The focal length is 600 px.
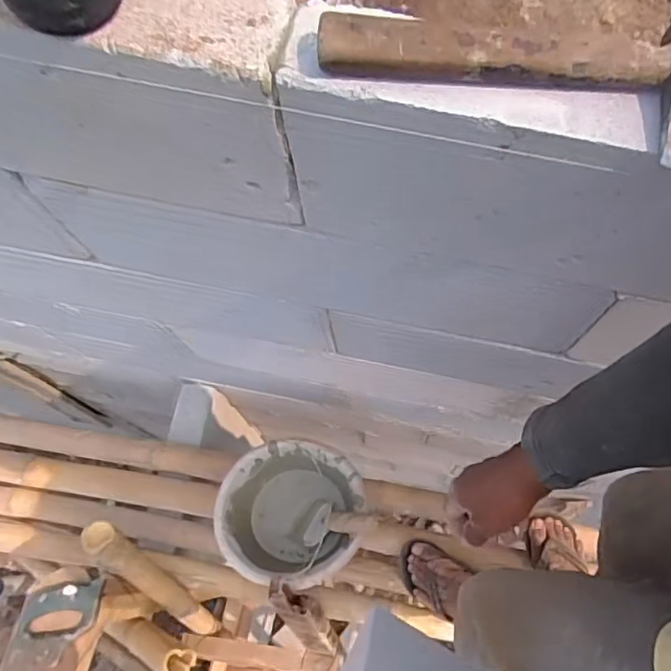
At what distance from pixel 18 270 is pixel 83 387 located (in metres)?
1.12

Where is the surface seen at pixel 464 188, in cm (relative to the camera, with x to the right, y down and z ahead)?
(10.0, -11.3, 45.0)

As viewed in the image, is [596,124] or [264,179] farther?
[264,179]

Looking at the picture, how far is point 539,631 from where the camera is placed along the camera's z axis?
563mm

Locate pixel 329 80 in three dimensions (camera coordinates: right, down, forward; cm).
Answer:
(-0.2, -16.3, 38.4)

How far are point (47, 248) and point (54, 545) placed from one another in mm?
755

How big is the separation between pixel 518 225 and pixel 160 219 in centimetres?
36.9

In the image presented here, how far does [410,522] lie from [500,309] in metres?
0.73

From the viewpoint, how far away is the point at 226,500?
111.5 centimetres

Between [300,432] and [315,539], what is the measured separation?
0.65 metres

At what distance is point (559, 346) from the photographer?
28.01 inches

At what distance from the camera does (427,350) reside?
843 millimetres

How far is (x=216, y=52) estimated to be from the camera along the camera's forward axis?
0.40 m

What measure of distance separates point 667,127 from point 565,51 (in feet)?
0.26

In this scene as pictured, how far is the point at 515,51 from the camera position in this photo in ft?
1.17

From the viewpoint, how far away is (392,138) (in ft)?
1.36

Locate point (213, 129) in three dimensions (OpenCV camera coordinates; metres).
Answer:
(-0.089, -0.154, 0.460)

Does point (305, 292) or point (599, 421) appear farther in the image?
point (305, 292)

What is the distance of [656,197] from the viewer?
15.65 inches

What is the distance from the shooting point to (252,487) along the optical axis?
113.3cm

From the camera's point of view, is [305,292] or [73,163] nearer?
[73,163]

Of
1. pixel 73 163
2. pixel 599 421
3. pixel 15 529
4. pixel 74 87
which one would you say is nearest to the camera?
pixel 599 421

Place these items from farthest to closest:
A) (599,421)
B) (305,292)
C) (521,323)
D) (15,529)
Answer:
(15,529), (305,292), (521,323), (599,421)
